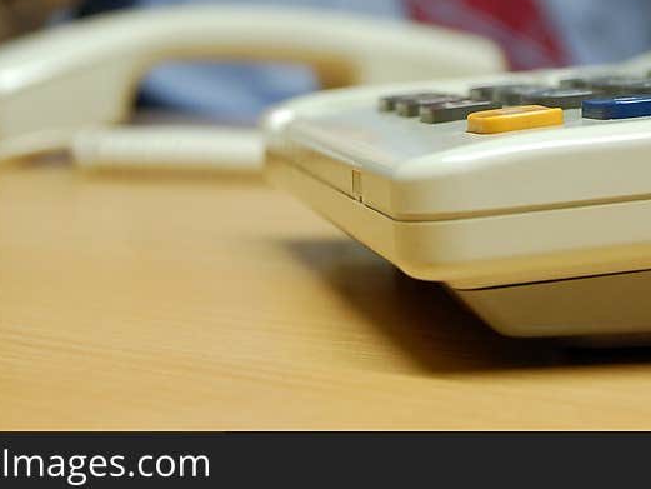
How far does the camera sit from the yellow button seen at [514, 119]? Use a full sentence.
In this image, the depth of the yellow button seen at [514, 119] is roughly 0.302 metres.
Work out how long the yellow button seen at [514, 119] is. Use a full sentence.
The actual length of the yellow button seen at [514, 119] is close to 0.016 metres.
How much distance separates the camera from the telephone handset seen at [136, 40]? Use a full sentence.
Measured from the camera, the telephone handset seen at [136, 40] is 0.594 metres away.
